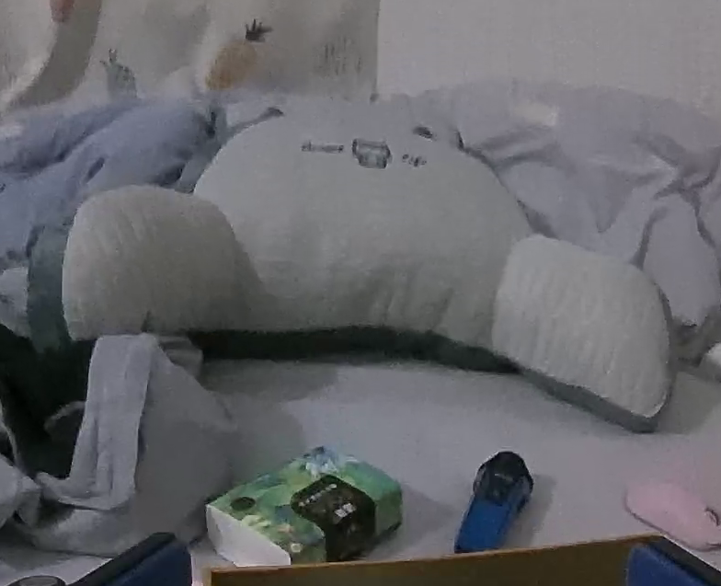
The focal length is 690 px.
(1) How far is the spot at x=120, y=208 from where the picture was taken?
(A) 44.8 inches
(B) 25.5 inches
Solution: B
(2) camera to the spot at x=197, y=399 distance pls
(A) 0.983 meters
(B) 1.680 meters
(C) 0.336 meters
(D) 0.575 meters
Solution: D
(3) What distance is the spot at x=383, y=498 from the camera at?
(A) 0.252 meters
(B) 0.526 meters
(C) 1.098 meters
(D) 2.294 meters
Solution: B
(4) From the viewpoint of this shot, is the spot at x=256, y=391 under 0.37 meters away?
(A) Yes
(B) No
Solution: B
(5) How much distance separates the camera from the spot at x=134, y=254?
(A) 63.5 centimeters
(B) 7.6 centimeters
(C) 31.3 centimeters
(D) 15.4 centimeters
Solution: A
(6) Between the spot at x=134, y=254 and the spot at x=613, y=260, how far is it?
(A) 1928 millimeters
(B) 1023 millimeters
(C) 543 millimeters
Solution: C
